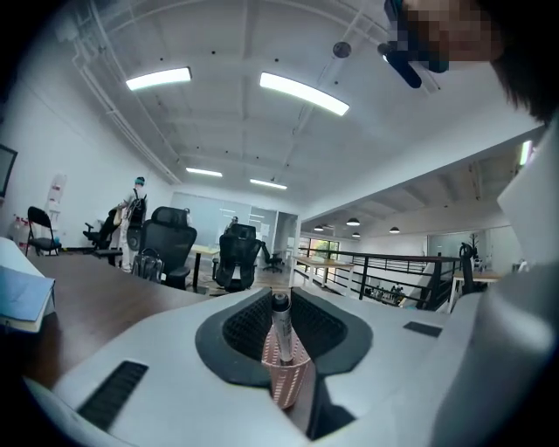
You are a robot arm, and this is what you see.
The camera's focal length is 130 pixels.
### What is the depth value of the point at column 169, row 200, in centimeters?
Approximately 428.7 centimeters.

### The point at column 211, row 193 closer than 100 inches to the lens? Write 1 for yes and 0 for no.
0

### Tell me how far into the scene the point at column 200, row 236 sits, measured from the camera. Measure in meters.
Approximately 4.407 meters.

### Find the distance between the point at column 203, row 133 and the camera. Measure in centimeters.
Approximately 314.9 centimeters.

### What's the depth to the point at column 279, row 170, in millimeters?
Approximately 4701 millimeters.

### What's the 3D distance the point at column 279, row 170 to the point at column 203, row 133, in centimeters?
Approximately 285.6 centimeters.

